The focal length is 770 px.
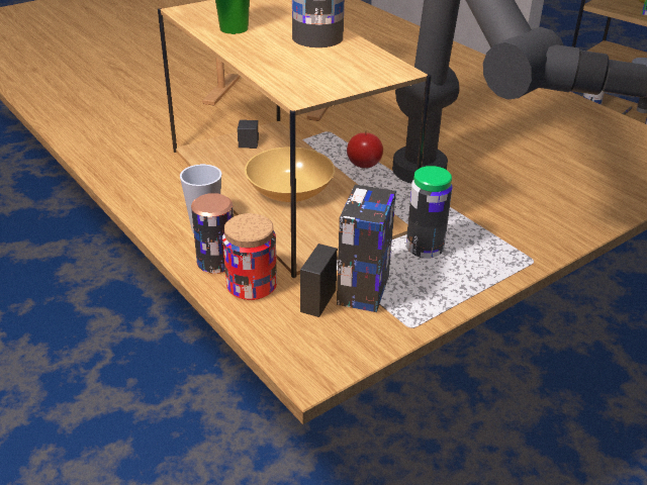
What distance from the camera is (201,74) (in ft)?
6.326

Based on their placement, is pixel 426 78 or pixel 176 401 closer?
pixel 426 78

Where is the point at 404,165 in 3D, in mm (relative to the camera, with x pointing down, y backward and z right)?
(-151, -1505, 159)

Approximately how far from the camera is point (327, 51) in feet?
4.193

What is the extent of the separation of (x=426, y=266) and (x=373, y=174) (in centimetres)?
30.9

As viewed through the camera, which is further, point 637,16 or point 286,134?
point 637,16

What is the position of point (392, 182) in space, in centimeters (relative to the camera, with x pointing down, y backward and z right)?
(-11.9, -151.9, 13.7)

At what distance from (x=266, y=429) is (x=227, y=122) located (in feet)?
2.405

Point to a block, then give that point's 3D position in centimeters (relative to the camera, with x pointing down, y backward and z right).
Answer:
(248, 133), at (-22.4, -158.3, -15.5)

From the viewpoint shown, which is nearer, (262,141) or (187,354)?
(262,141)

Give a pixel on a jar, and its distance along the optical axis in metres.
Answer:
[429, 211], 1.256 metres

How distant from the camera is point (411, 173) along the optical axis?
1498mm

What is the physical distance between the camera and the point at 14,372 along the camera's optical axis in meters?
1.986

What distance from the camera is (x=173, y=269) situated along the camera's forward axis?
1.287 meters

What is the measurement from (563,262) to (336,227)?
1.305ft

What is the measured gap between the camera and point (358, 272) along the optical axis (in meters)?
1.166

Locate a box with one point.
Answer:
(318, 280)

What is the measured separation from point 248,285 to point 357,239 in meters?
0.194

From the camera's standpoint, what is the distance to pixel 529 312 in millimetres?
2208

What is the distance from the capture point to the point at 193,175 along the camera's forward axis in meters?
1.347
